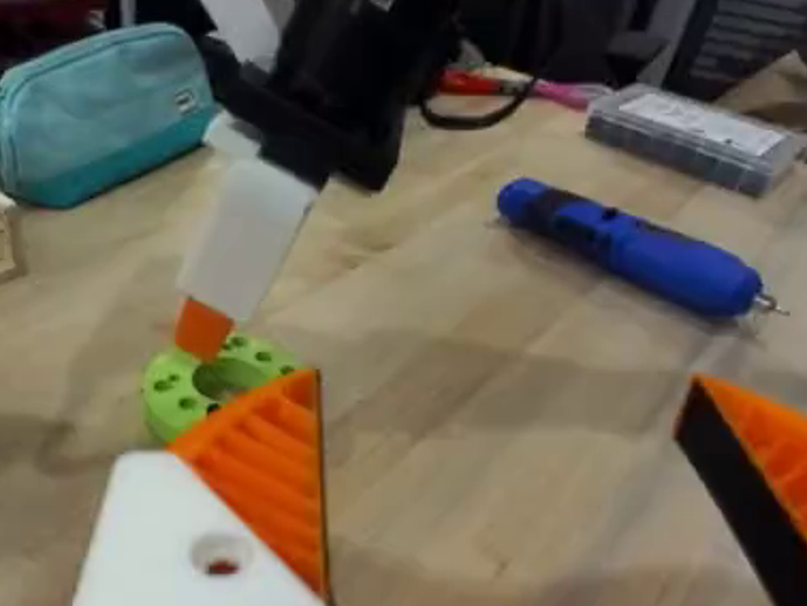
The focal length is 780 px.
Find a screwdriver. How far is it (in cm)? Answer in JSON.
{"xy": [677, 265], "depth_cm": 54.2}
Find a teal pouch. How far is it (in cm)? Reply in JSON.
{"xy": [95, 112], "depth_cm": 59.4}
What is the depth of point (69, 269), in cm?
52.3
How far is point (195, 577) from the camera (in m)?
0.104
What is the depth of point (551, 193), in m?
0.615
